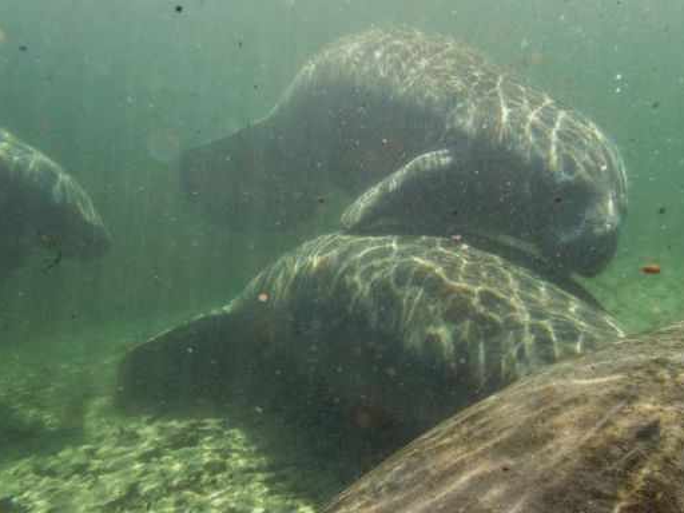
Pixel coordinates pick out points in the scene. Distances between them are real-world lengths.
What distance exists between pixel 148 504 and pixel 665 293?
10001 millimetres

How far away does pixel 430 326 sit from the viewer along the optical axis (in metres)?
4.70

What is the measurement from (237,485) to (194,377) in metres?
3.17

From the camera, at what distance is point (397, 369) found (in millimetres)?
4805

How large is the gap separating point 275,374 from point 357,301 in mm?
2084

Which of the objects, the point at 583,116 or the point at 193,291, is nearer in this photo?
the point at 583,116

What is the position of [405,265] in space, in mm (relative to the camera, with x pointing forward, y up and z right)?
(5409, -91, 669)

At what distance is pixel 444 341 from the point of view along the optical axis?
455 centimetres

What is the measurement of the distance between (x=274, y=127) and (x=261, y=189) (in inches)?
66.7

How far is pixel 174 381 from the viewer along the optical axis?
7.45 meters

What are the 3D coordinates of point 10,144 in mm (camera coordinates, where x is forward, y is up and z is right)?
(9770, 2062, -6127)

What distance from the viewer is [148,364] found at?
775cm

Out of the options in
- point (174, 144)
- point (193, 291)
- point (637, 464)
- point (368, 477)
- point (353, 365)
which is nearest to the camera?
point (637, 464)

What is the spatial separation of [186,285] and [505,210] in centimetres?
934

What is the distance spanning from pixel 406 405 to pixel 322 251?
8.08 feet

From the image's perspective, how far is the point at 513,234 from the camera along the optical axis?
7.04 m

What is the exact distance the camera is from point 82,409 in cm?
707

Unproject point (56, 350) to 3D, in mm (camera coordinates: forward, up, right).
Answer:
(10719, -1915, -5793)

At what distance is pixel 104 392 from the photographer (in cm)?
767

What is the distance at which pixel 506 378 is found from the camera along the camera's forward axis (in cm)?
414

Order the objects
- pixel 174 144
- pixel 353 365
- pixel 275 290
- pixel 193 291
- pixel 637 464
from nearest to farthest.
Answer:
1. pixel 637 464
2. pixel 353 365
3. pixel 275 290
4. pixel 193 291
5. pixel 174 144

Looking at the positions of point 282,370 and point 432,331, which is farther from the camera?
point 282,370
